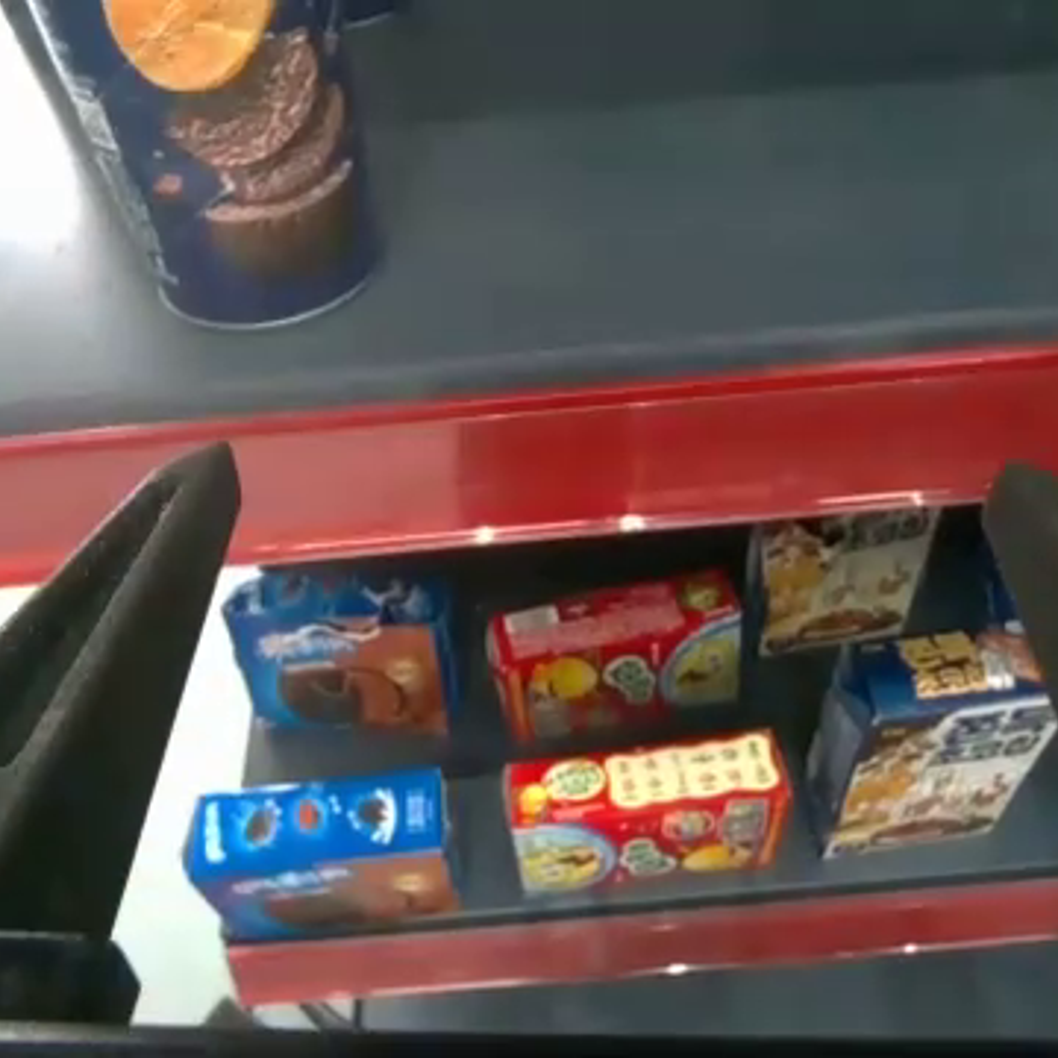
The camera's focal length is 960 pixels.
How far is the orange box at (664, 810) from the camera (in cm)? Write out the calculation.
True size ≈ 14.6 cm
Opposite edges: (513, 831), (790, 794)
Apparent size = √((790 - 513)² + (831 - 794)²) = 279 px
Distance = focal length × true size / apparent size = 960 × 14.6 / 279 = 50.2 cm
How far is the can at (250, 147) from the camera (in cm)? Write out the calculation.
True size ≈ 6.0 cm
Opposite edges: (103, 171), (356, 131)
Apparent size = √((356 - 103)² + (171 - 131)²) = 256 px
Distance = focal length × true size / apparent size = 960 × 6.0 / 256 = 22.5 cm
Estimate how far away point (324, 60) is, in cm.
21.9
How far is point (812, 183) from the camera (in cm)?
28.9
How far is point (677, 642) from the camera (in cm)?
56.6
